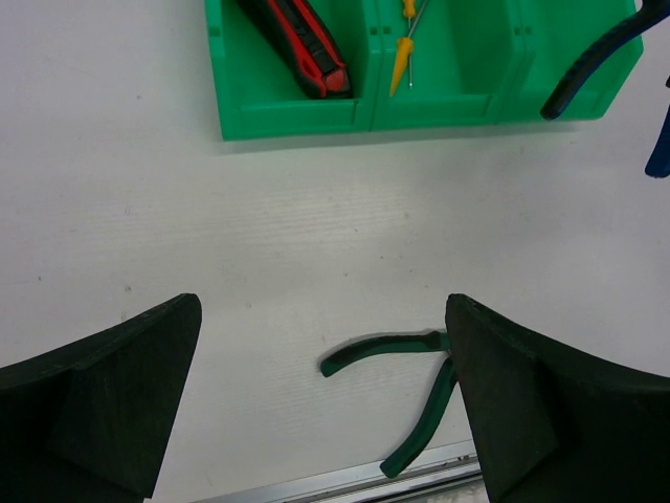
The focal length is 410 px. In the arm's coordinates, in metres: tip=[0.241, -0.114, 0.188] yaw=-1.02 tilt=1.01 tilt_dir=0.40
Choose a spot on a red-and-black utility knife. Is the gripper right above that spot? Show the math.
Red-and-black utility knife: pixel (289, 23)
Where the gripper would land: (277, 302)
Offset right in the image ≈ 0.001 m
Offset up in the image ≈ 0.204 m
Image right, in the arm's axes = (cos(yaw), sin(yaw)) = (cos(-1.02), sin(-1.02)) = (0.523, -0.852)
Image up, in the arm's axes = (-sin(yaw), cos(yaw)) = (0.852, 0.523)
Move = offset right × image right + offset up × image up = 0.001 × (0.523, -0.852) + 0.204 × (0.852, 0.523) = (0.174, 0.106) m
Goal = tip + move = (0.241, -0.114) + (0.174, 0.106) = (0.415, -0.008) m
Distance to move = √(0.174² + 0.106²) = 0.204 m
Lined up (within 0.02 m)? 0.204 ≥ 0.02, so no
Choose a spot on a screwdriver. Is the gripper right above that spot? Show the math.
Screwdriver: pixel (405, 44)
Where the gripper would land: (277, 302)
Offset right in the image ≈ 0.110 m
Offset up in the image ≈ 0.228 m
Image right, in the arm's axes = (cos(yaw), sin(yaw)) = (cos(-1.02), sin(-1.02)) = (0.523, -0.852)
Image up, in the arm's axes = (-sin(yaw), cos(yaw)) = (0.852, 0.523)
Move = offset right × image right + offset up × image up = 0.110 × (0.523, -0.852) + 0.228 × (0.852, 0.523) = (0.252, 0.026) m
Goal = tip + move = (0.241, -0.114) + (0.252, 0.026) = (0.493, -0.088) m
Distance to move = √(0.252² + 0.026²) = 0.253 m
Lined up (within 0.02 m)? 0.253 ≥ 0.02, so no
